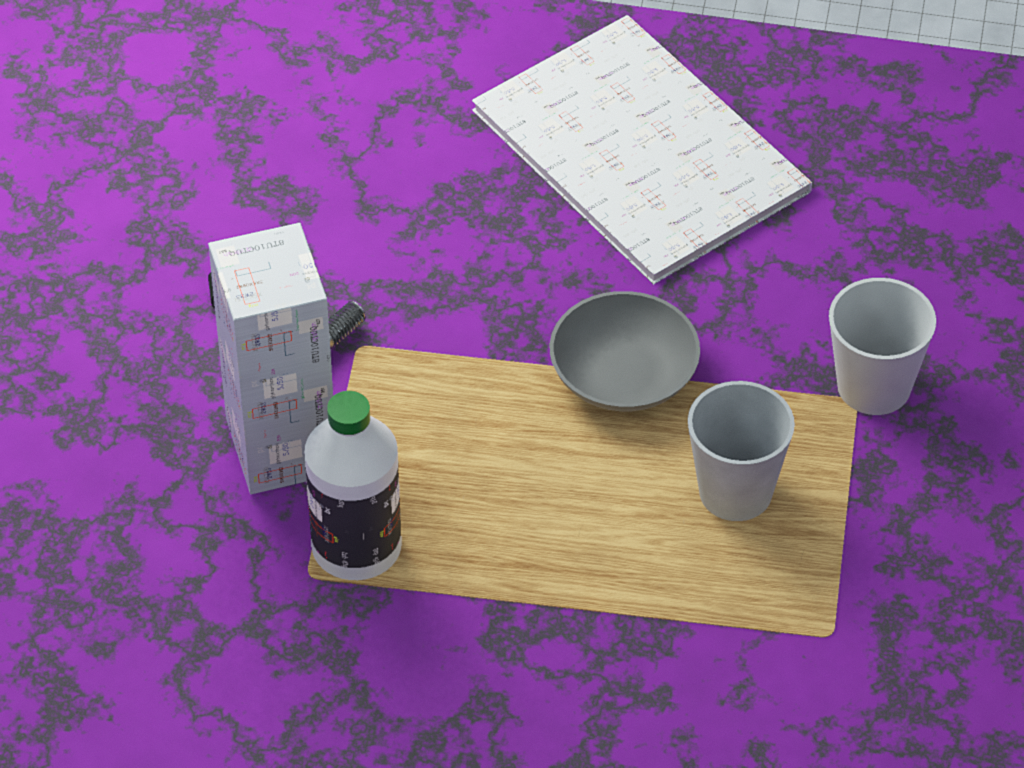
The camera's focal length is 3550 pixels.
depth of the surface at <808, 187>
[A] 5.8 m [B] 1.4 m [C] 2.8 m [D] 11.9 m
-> [C]
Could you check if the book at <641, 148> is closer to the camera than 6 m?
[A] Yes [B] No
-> [A]
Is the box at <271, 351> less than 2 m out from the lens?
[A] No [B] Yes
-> [A]
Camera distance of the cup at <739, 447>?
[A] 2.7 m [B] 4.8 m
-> [A]
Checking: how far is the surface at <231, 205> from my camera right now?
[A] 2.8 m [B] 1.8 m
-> [A]
